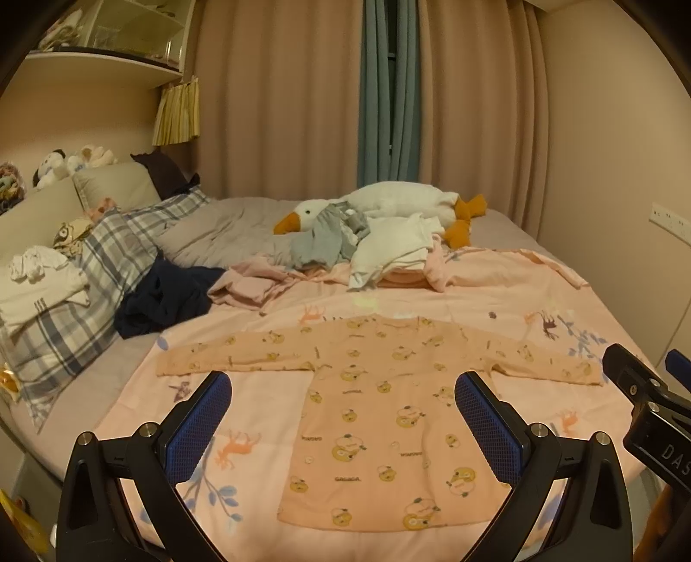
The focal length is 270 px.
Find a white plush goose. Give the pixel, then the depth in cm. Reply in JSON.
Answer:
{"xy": [402, 201], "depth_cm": 98.6}

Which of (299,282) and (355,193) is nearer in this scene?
(299,282)

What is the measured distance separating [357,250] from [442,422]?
1.821ft

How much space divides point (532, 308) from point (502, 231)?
631 mm

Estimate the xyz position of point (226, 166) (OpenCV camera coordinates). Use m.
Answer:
(-0.729, -0.803, 1.392)

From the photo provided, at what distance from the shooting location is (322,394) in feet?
1.42

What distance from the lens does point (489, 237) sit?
1.03 metres

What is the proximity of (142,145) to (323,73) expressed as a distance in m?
1.14

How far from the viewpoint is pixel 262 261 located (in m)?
0.73

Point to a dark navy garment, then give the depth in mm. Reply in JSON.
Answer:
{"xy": [164, 298], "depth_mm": 530}

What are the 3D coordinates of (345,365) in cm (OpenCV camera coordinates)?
(0.2, 13.2, 50.1)

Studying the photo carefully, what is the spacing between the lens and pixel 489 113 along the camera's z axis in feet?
3.67

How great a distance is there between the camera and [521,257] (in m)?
0.82

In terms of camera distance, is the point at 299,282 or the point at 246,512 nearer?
the point at 246,512

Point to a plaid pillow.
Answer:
[87,294]

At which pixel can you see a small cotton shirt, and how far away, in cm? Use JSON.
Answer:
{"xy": [380, 415], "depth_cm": 39.4}

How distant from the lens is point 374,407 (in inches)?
16.08

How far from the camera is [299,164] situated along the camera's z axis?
4.617ft

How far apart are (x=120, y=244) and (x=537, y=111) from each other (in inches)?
88.35

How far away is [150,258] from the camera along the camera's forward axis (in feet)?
2.36

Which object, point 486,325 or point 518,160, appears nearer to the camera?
point 486,325

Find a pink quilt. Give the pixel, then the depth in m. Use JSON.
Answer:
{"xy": [497, 298], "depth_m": 0.705}
